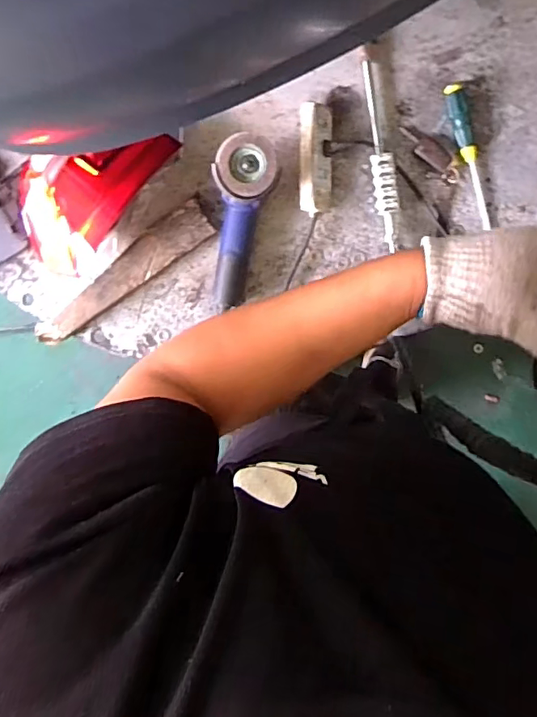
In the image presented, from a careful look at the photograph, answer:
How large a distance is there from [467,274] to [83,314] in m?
0.77

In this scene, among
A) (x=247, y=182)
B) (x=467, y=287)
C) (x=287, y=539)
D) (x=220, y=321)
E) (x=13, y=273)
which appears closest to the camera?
(x=287, y=539)

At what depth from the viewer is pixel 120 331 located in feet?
3.30

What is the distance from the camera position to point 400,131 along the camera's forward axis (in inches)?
36.30

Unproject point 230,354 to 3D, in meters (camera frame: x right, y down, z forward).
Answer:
(-0.029, -0.003, 0.407)

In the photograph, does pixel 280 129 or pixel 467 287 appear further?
pixel 280 129

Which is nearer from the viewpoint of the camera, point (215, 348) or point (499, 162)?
point (215, 348)

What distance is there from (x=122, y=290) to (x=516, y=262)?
0.73 meters

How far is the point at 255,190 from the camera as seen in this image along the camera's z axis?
2.828 ft

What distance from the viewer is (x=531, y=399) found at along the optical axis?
1500mm

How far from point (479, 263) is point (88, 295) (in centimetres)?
76.0

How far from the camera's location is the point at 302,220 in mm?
967

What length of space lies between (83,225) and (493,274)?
74.9cm

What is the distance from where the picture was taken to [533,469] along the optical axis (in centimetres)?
64.5

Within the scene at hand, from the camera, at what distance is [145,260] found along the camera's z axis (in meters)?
0.95

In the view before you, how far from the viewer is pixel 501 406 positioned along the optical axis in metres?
1.51

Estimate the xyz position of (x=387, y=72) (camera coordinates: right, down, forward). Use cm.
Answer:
(20.3, -48.5, 90.8)

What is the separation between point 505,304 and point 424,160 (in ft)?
2.10

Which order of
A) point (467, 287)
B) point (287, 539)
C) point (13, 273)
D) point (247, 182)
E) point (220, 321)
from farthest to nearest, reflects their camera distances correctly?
1. point (13, 273)
2. point (247, 182)
3. point (220, 321)
4. point (467, 287)
5. point (287, 539)

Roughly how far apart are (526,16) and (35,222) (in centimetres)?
90.5

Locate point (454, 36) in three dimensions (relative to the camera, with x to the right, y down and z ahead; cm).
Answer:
(31.3, -54.4, 90.3)

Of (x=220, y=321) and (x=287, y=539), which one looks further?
(x=220, y=321)

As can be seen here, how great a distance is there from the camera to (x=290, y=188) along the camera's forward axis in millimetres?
947
